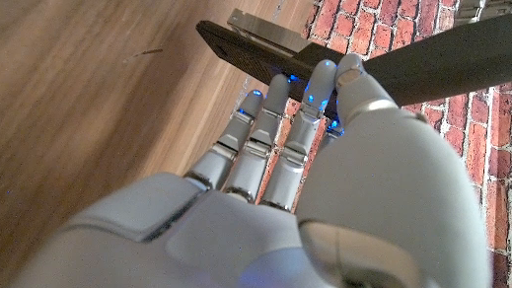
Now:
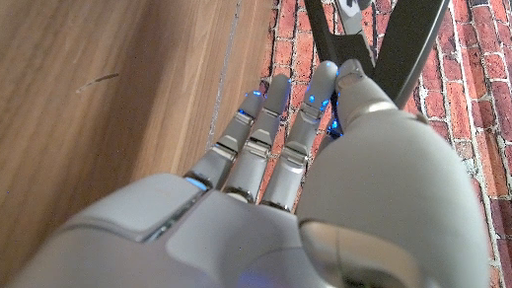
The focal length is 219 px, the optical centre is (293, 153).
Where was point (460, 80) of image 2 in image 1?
[485, 123]
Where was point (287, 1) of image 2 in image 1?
[330, 0]
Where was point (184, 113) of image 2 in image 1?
[212, 95]
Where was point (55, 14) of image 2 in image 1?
out of view
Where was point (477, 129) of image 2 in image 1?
[491, 177]
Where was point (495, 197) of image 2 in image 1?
[492, 249]
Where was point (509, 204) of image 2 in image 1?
[504, 260]
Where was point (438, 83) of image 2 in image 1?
[462, 121]
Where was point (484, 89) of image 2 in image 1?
[508, 139]
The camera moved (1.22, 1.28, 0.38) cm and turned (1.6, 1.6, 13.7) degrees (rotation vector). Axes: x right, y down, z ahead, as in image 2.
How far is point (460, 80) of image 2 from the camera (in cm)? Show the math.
In image 1: (485, 123)
Lens distortion: small, but non-square pixels can throw off triangulation
Depth by eye ≈ 69.1 cm
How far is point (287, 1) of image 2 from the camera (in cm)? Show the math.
In image 1: (330, 0)
Lens distortion: small, but non-square pixels can throw off triangulation
Depth by eye ≈ 79.9 cm
